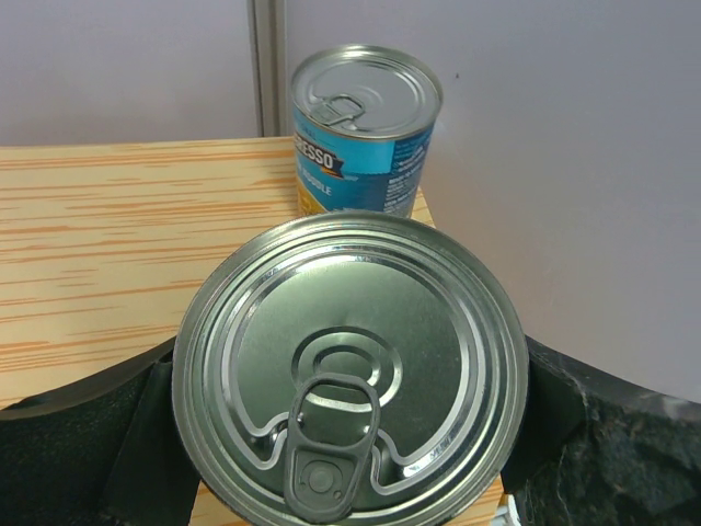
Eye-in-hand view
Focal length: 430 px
pixel x=134, y=455 depth: 3.2 inches
pixel x=558, y=480 depth: 3.4 inches
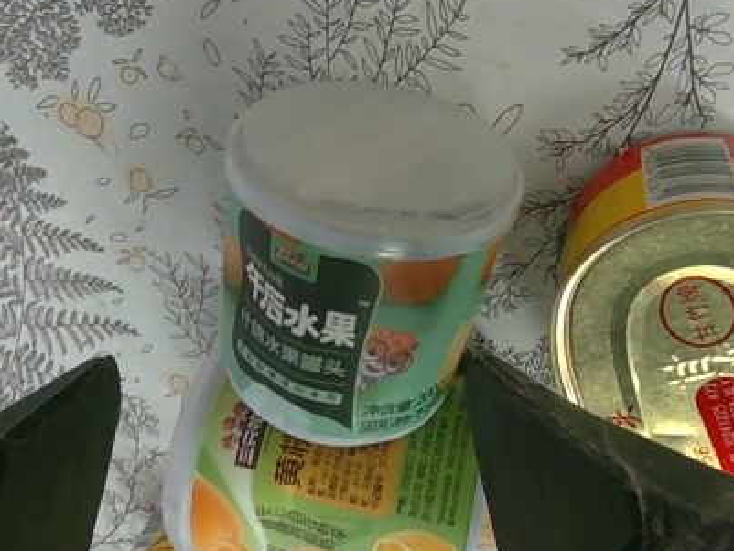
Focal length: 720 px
pixel x=114, y=32 depth: 8.1 inches
pixel x=330, y=81 depth: 7.5 inches
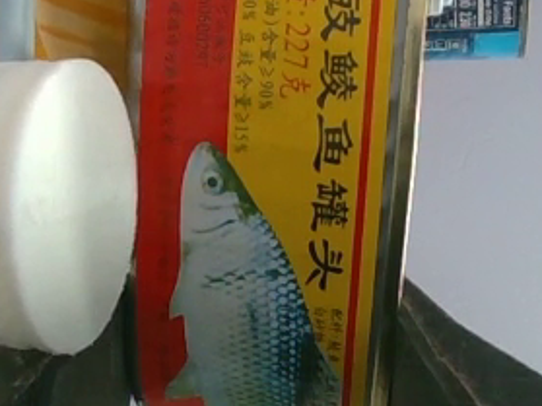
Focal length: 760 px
pixel x=32, y=146 depth: 3.2 inches
pixel x=401, y=160 depth: 4.1 inches
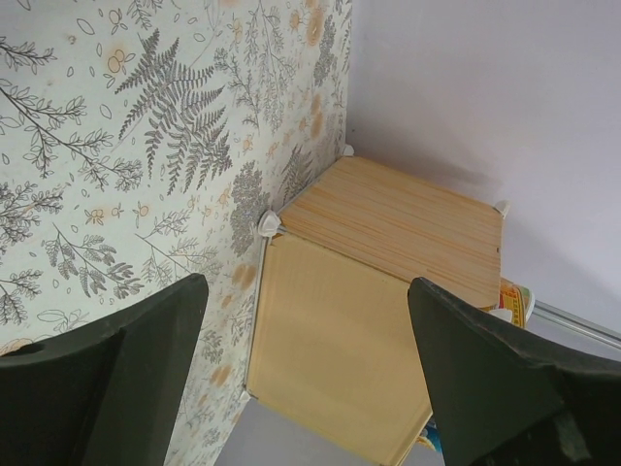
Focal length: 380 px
pixel x=370, y=182 depth: 25.6 inches
pixel x=346, y=198 depth: 23.2 inches
